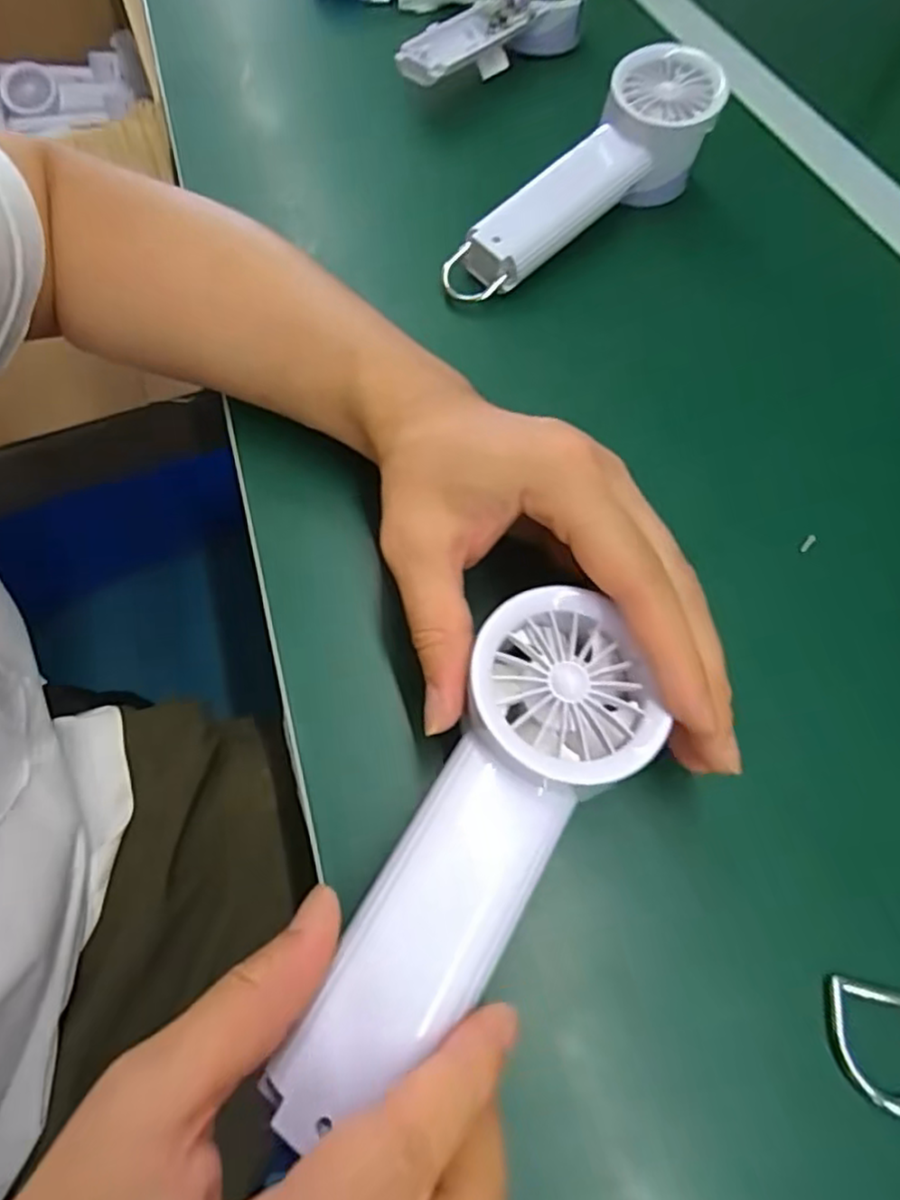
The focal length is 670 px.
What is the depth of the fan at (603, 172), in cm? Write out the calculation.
Endpoints: (700, 50), (473, 304)
Actual size: about 19.0 cm
Apparent size = sqrt((700 - 473)^2 + (304 - 50)^2) = 341 px
Distance = focal length * actual size / apparent size = 670 * 19.0 / 341 = 37.3 cm
